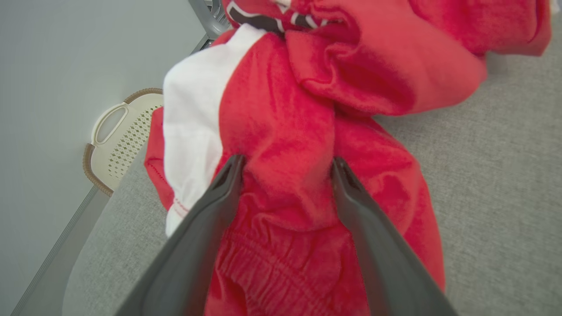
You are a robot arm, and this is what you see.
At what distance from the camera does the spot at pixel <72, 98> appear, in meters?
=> 0.401
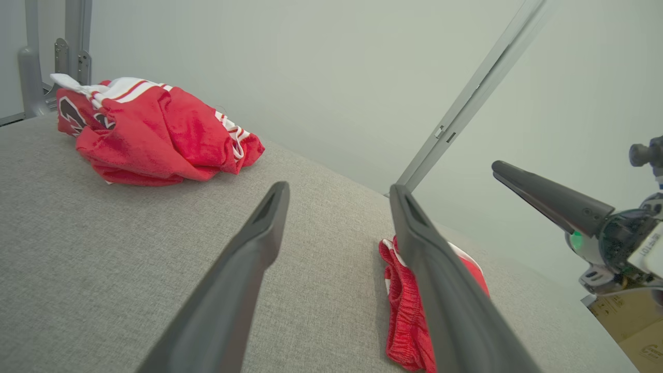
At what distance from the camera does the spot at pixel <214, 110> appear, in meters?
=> 0.333
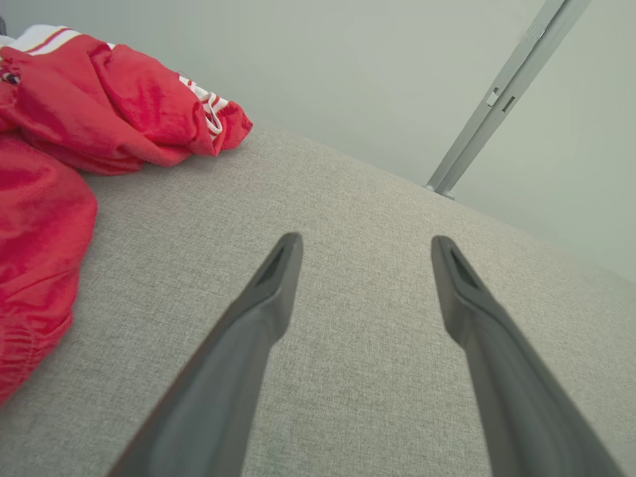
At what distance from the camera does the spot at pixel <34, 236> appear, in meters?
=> 0.173
